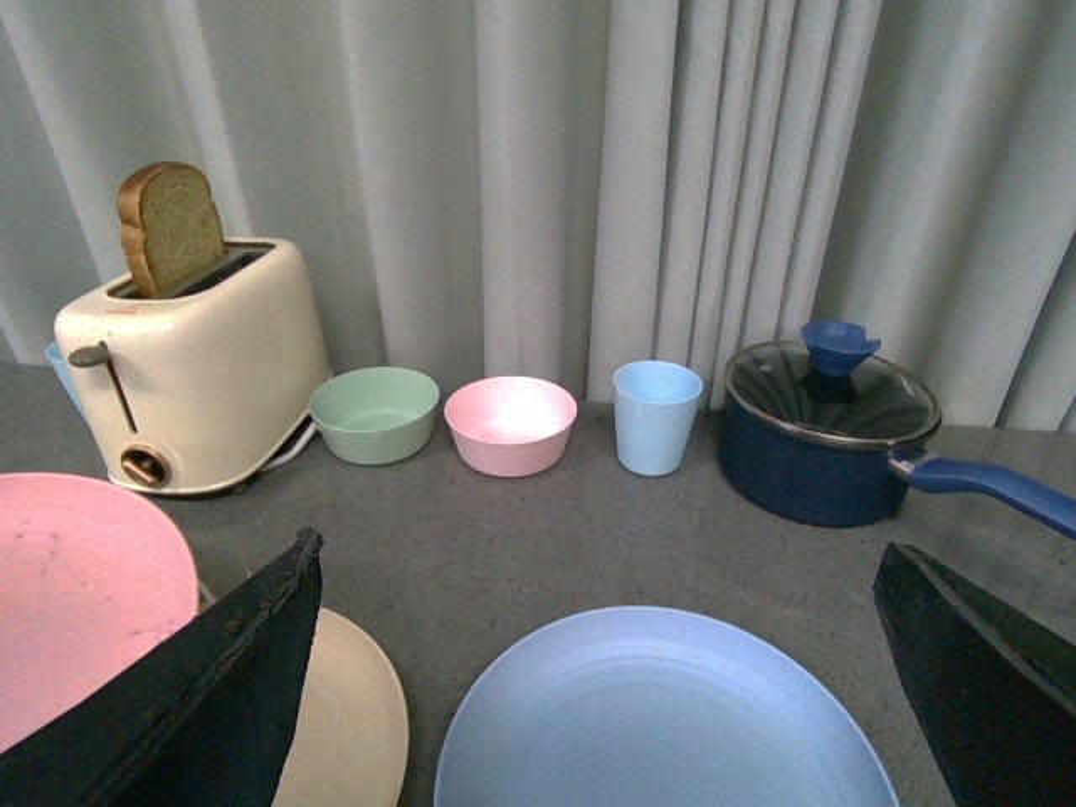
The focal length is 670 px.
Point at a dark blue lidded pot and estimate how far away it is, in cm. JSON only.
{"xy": [829, 431], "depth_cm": 49.3}
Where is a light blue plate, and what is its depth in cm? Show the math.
Position in the image: (663, 715)
Opposite edges: (459, 706), (843, 706)
Size in pixels = 843 − 459 = 384 px
Actual size ≈ 20.8 cm
Distance from the camera = focal length × actual size / size in pixels = 670 × 20.8 / 384 = 36.3 cm
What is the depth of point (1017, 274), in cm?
58.1
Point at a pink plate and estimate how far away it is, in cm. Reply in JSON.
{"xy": [78, 589], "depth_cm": 33.2}
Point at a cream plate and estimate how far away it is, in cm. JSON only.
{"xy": [347, 722], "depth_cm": 36.6}
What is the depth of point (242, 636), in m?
0.08
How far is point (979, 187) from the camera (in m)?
0.57
